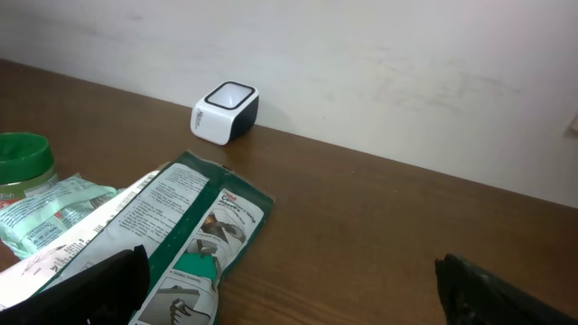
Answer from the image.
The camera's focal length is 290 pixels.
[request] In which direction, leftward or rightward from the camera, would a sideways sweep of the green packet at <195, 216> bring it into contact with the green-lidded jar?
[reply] leftward
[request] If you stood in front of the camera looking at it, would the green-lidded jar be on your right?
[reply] yes
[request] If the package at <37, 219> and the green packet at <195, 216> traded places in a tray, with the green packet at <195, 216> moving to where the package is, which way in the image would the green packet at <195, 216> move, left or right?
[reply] left
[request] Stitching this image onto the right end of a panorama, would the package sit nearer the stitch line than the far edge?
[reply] yes
